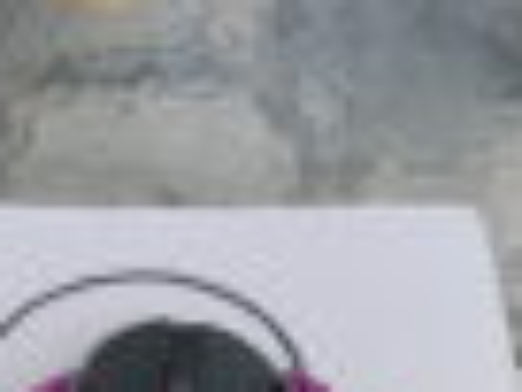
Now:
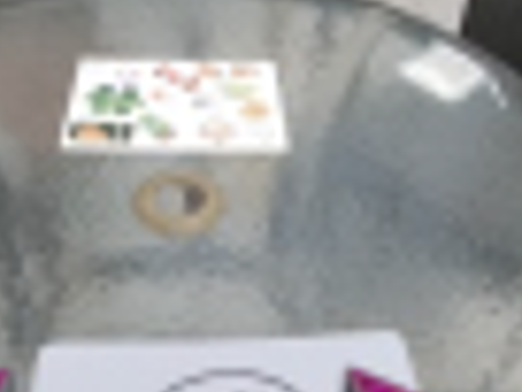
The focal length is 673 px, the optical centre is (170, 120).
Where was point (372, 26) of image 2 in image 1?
out of view
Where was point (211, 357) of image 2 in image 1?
[118, 232]
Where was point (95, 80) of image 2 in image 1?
out of view
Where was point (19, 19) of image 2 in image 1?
out of view
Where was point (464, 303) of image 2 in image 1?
out of view
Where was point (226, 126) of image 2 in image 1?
out of view
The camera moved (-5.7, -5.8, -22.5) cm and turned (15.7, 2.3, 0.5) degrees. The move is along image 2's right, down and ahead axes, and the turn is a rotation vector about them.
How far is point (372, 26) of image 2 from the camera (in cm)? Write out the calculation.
Match in image 1: out of view, so can't triangulate
Depth by eye ~ 82.7 cm
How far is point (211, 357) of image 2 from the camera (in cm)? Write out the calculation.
Match in image 1: (118, 232)
Lens distortion: too large to triangulate
Depth by eye ~ 45.4 cm
